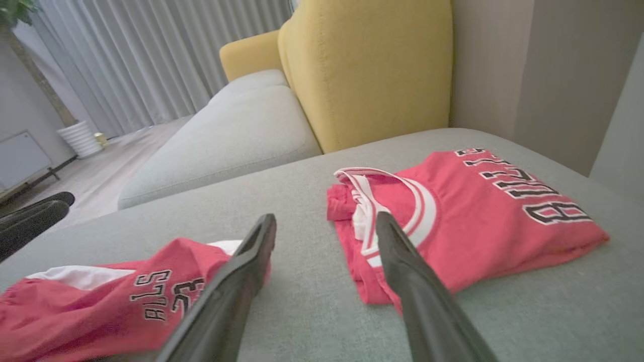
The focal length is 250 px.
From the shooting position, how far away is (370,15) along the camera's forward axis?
45.4 centimetres

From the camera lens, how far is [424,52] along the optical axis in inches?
19.67

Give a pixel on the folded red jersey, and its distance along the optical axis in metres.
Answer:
(477,221), 0.211 metres

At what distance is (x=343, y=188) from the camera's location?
30.3 centimetres

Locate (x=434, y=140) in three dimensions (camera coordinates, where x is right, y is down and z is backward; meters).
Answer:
(0.196, -0.106, -0.431)

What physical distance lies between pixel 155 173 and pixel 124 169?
1863mm

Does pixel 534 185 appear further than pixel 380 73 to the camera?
No

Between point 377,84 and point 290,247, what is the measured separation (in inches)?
16.40

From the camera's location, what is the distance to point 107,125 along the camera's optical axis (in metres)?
3.40

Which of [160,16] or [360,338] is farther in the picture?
[160,16]

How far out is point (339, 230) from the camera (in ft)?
0.87

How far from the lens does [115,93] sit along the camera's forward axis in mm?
3223

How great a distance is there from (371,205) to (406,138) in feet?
0.98

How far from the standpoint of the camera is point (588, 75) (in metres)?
0.42

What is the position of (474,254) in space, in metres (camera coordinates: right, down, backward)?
(0.118, 0.041, -0.189)

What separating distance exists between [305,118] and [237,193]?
584 millimetres

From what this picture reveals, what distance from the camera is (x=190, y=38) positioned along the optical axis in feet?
10.10
